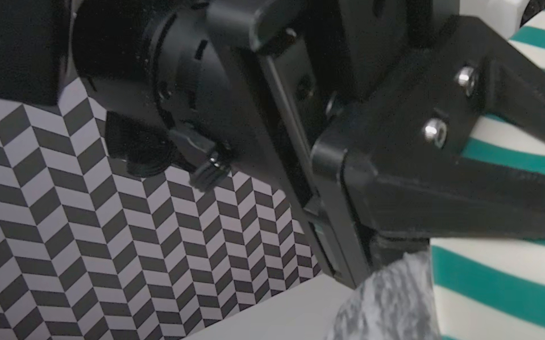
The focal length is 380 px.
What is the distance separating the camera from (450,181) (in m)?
0.083

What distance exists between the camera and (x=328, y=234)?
11.7cm

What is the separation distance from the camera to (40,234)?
55.1 cm

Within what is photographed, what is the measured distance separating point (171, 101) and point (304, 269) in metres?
0.587

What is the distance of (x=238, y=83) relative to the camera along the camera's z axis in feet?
0.336

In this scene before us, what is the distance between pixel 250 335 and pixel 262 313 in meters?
0.038

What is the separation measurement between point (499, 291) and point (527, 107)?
54 millimetres

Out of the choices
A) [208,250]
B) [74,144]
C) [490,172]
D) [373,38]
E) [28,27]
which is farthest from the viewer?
[208,250]

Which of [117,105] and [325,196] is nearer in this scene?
[325,196]

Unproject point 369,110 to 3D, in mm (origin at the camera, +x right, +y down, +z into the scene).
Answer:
(27, -15, 102)

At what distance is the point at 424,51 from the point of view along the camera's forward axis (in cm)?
11.4

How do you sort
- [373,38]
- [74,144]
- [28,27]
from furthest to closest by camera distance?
[74,144] → [28,27] → [373,38]

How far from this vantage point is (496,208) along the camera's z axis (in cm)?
7.8

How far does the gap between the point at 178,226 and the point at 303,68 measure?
53.2 centimetres

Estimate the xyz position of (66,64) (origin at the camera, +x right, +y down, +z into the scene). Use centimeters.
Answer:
(-6.8, -3.4, 15.9)

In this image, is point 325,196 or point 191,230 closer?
point 325,196

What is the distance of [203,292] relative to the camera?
0.646 m

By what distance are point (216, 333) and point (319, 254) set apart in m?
0.462

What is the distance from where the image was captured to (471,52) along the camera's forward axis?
108 millimetres

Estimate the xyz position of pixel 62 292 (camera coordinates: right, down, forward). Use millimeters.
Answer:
(-259, 150, 578)

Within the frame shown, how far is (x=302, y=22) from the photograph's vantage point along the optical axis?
10.1 centimetres

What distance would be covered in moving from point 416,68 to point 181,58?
0.076m

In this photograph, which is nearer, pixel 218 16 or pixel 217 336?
pixel 218 16
